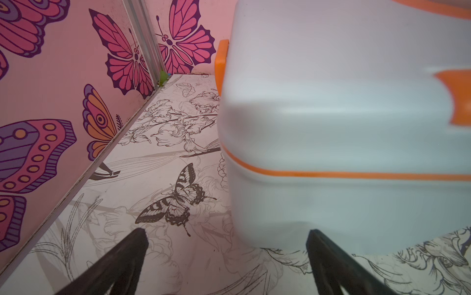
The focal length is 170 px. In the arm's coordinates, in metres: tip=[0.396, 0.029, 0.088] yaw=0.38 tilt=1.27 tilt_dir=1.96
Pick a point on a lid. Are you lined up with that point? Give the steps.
Lid: at (339, 98)
Going straight down, the gripper lands at: (232, 271)
Error right in the picture ≈ 0.045 m
Error up in the picture ≈ 0.020 m
Picture right, in the arm's axes = (cos(yaw), sin(yaw)) = (cos(0.38), sin(0.38)) = (0.929, 0.371)
Picture up, in the arm's axes = (-sin(yaw), cos(yaw)) = (-0.371, 0.929)
Move = error right · picture right + error up · picture up = 0.045 · (0.929, 0.371) + 0.020 · (-0.371, 0.929) = (0.034, 0.035) m
New position = tip + move = (0.396, 0.029) + (0.034, 0.035) = (0.430, 0.064) m
Distance to move = √(0.034² + 0.035²) = 0.049 m
Lined up (within 0.02 m)? 0.049 ≥ 0.02, so no
